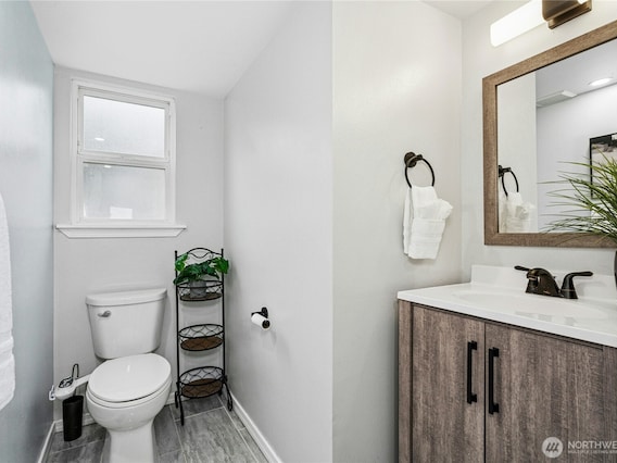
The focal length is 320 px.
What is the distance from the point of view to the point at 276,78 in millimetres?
1721

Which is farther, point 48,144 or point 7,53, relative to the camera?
point 48,144

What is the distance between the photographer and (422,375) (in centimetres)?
132

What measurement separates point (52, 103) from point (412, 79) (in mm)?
2183

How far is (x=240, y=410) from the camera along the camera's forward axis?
2.17 meters

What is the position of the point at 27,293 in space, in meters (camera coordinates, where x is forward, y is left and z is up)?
(1.42, 1.29, -0.29)

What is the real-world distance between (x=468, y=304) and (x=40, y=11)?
2.36m

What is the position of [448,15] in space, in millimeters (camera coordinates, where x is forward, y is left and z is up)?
(1685, -713, 1108)

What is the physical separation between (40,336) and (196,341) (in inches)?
37.0

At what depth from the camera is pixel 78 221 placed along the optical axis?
212 cm

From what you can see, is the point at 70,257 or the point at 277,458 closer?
the point at 277,458

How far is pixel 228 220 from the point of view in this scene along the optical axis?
2451mm

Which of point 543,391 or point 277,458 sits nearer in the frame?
point 543,391

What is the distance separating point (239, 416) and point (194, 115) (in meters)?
2.24

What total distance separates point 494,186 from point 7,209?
2.09 meters

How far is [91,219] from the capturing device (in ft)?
7.22

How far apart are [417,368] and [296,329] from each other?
0.56 m

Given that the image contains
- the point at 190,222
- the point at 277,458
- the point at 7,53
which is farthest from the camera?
the point at 190,222

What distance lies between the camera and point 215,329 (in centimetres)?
254

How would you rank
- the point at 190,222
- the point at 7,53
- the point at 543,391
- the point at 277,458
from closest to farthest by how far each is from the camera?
1. the point at 543,391
2. the point at 7,53
3. the point at 277,458
4. the point at 190,222

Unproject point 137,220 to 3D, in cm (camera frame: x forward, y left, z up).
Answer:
(235, 128, 9)

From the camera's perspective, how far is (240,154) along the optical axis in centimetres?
222

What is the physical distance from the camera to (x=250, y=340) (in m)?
2.05
